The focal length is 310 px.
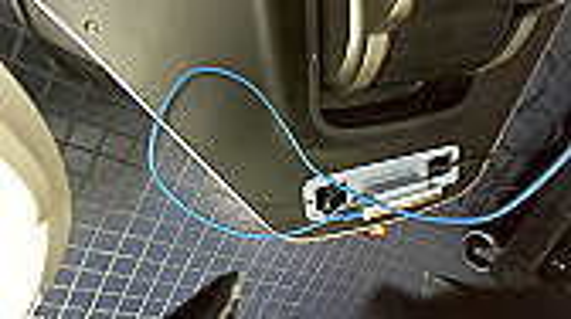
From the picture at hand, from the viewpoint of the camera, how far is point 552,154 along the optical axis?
103.9 cm

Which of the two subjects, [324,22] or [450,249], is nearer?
[324,22]

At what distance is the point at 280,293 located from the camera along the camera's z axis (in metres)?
0.842

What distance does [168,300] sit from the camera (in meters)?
0.728

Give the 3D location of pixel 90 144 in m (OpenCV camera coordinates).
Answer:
(-0.348, -0.043, 0.555)

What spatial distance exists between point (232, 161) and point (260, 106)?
61 millimetres

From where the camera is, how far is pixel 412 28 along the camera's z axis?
22.8 centimetres

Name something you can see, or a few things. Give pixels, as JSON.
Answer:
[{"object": "blue cable", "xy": [158, 127]}]

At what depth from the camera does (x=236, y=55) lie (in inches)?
11.16

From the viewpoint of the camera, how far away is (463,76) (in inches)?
13.96

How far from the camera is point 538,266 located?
0.887 meters

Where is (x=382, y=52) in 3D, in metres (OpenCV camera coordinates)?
(0.078, -0.088, 0.233)

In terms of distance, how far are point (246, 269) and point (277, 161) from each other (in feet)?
1.728

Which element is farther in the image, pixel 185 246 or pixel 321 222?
pixel 185 246

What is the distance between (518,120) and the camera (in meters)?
0.921

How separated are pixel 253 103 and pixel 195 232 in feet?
1.547

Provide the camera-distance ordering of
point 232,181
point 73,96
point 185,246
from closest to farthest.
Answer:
point 232,181, point 73,96, point 185,246

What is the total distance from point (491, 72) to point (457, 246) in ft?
2.736
